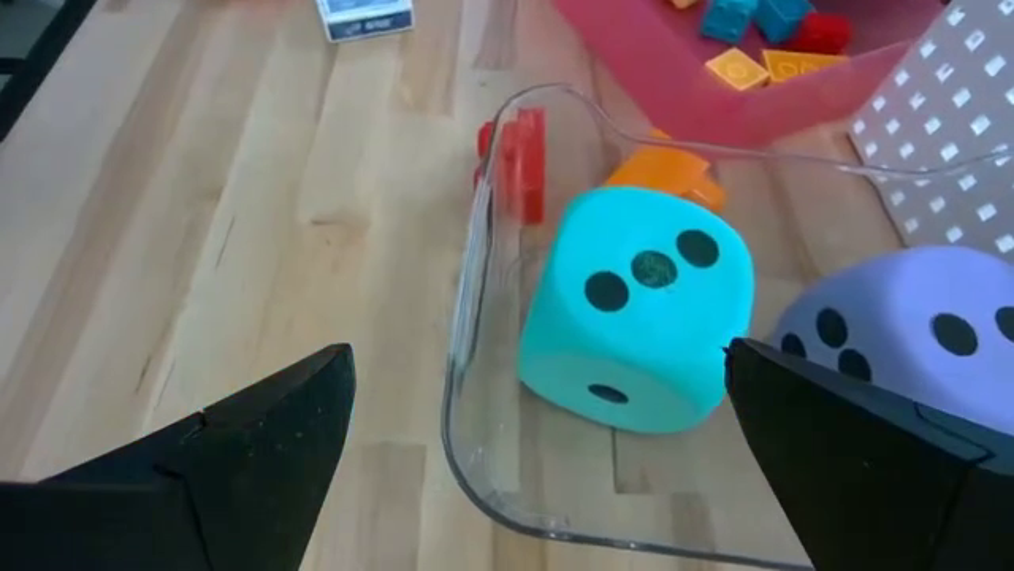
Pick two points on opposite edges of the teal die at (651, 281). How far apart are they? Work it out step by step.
Physical size ≈ 10.6 cm
Endpoints: (600, 422), (681, 200)
Size in the image = √((681 − 600)² + (422 − 200)²) = 236 px
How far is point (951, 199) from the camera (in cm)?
28.1
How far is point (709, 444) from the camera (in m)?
0.250
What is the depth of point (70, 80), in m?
0.342
